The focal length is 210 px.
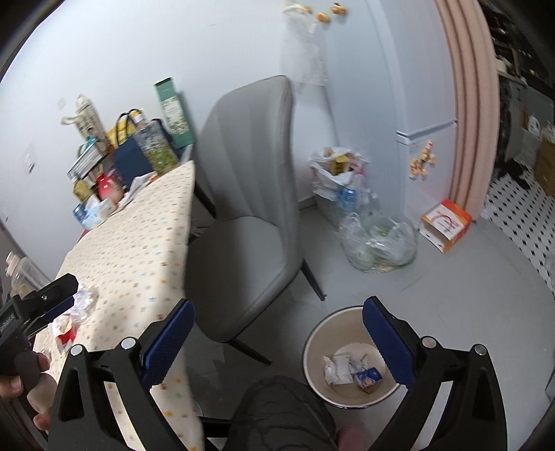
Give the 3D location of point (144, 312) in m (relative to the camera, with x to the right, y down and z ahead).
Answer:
(-0.167, 0.093, 0.218)

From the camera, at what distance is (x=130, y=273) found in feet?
0.94

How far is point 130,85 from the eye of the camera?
2.100 feet

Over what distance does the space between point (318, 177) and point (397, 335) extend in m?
1.03

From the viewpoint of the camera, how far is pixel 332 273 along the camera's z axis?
3.379ft

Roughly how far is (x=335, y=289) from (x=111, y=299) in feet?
2.96

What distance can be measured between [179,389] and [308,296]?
0.86 meters

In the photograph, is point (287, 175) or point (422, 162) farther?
point (422, 162)

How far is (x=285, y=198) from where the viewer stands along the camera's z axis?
47.2cm

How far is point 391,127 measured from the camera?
0.67 m

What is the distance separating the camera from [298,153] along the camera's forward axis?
115.2 cm

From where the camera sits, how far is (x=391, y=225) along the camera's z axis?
2.668 feet

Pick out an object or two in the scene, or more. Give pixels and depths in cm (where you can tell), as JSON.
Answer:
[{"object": "orange box", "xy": [446, 224], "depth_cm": 83.8}, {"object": "knee", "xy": [281, 413], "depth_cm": 25.8}, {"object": "plastic trash", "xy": [82, 305]}, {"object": "bin", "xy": [315, 334], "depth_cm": 45.2}, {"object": "grey chair", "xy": [250, 208], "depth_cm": 78.9}, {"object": "small blue carton", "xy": [369, 378], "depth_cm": 48.1}]

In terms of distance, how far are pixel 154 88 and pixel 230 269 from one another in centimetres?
92.6

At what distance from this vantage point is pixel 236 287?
0.59 meters

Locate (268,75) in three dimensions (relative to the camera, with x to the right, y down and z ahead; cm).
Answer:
(-4.4, -80.4, 83.0)

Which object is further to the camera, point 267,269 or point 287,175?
point 267,269

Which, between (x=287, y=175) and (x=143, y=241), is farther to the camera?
(x=287, y=175)
